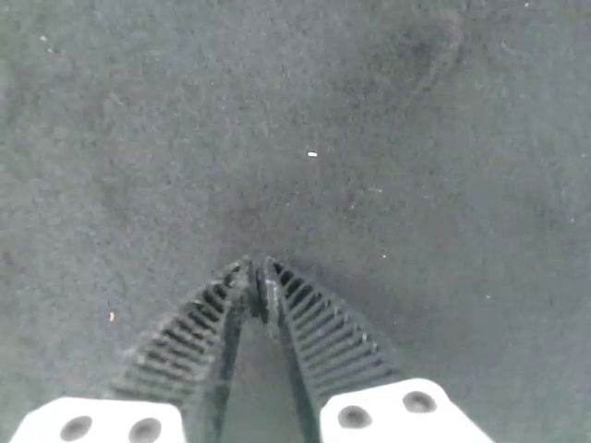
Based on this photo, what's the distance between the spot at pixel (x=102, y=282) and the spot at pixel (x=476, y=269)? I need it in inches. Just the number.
4.8
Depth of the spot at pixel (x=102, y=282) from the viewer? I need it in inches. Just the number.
4.9
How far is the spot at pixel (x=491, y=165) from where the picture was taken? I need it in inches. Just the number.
5.6
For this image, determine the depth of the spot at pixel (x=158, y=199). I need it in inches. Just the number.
4.9
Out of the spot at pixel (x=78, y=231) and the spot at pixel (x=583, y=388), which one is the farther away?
spot at pixel (x=583, y=388)
